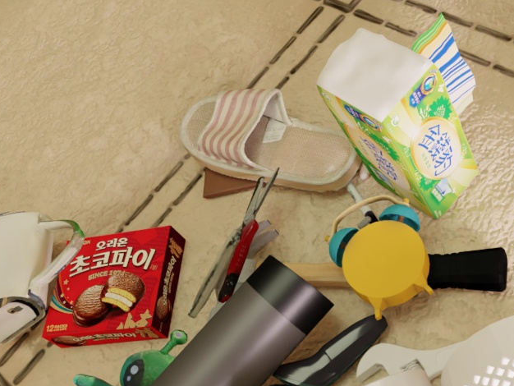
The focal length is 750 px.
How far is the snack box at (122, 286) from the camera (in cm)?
91.5
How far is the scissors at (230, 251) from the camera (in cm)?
82.7
